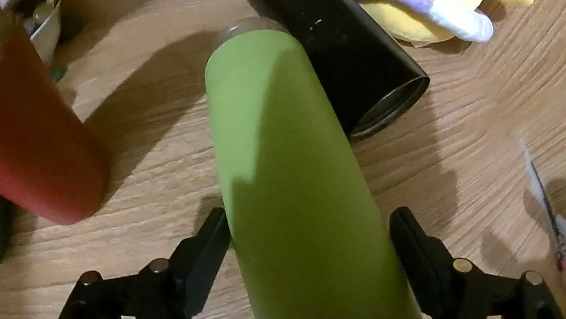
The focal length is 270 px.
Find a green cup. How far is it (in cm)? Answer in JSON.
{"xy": [334, 306], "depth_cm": 7.2}
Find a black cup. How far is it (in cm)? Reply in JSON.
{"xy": [370, 78], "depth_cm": 13.5}
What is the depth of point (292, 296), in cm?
7.5
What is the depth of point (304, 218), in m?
0.086
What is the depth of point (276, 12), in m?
0.172
